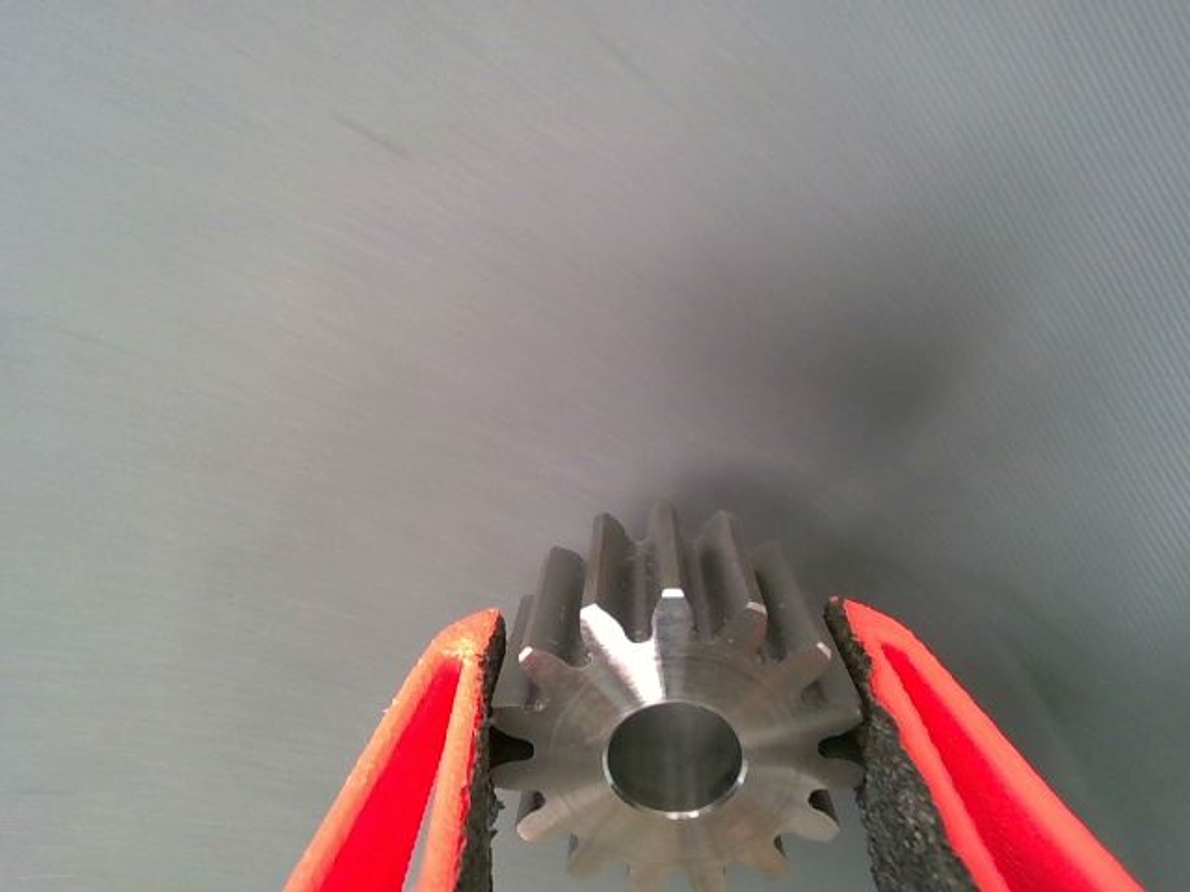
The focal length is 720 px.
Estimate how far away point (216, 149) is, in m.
0.117
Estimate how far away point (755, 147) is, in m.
0.114
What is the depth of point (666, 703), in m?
0.081
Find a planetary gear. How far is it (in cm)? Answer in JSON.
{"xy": [674, 731], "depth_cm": 8.1}
